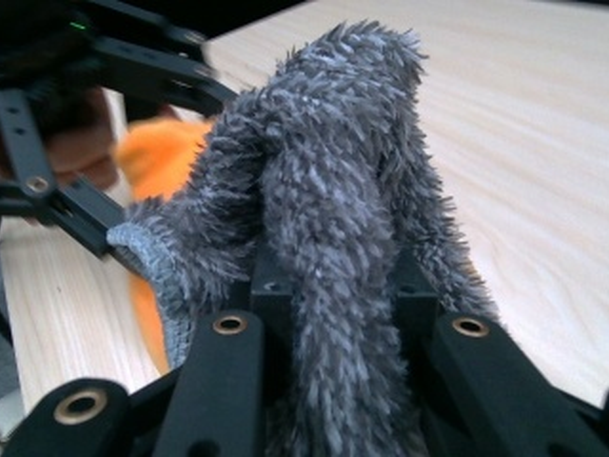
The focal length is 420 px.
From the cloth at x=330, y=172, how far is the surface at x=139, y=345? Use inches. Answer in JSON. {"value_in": 7.3}
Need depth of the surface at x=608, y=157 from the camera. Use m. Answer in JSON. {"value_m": 0.279}
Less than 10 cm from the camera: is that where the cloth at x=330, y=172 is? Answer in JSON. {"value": true}
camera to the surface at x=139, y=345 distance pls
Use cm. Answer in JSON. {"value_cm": 22.0}
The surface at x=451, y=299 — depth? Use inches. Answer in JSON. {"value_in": 4.0}
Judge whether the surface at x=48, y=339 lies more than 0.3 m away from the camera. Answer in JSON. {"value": false}
